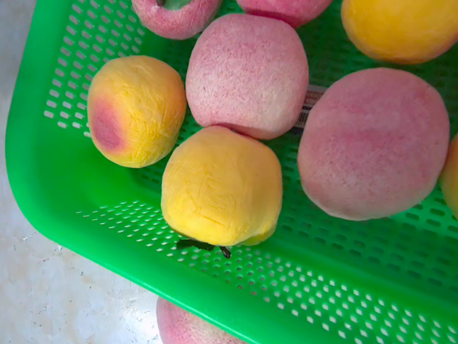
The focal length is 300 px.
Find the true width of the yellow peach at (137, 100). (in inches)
3 inches
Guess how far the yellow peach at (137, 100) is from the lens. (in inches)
8 inches
